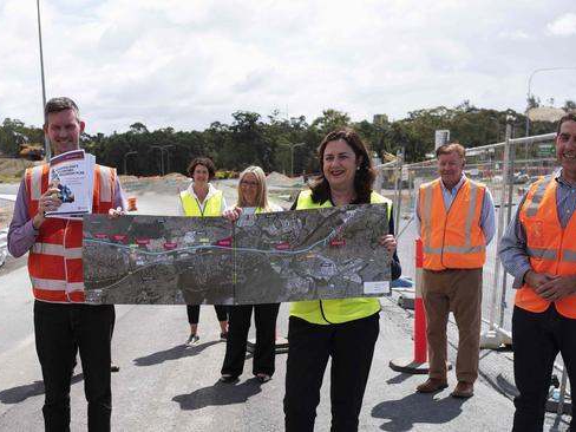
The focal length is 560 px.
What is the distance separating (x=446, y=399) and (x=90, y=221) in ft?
11.5

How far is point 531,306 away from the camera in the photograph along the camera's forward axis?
3.41 meters

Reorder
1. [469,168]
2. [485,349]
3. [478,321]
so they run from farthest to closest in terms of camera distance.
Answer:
[469,168], [485,349], [478,321]

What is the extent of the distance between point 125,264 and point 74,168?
2.08 feet

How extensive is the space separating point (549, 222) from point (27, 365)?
17.2ft

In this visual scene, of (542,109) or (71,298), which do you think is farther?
(542,109)

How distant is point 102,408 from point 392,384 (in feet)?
10.0

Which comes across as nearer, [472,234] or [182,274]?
[182,274]

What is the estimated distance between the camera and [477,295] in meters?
5.17

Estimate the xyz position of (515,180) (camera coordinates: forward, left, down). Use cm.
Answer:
(661, -262, -42)

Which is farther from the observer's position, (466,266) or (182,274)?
(466,266)

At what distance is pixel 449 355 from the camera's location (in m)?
6.38

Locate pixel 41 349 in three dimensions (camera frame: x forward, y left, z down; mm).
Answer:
(3057, 1380, 752)

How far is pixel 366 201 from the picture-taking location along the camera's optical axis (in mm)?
3322

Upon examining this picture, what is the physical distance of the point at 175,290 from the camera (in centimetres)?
333

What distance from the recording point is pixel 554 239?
11.1 ft

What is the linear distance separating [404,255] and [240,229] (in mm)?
10717

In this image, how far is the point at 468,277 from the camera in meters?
5.16

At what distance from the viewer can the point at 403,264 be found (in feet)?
40.9

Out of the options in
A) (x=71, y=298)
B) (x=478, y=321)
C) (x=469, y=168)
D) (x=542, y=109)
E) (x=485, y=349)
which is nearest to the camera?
(x=71, y=298)

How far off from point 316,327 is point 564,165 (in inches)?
69.2

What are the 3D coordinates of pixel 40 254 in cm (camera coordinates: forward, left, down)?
(306, 139, 22)

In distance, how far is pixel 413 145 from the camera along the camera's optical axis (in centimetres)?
8042
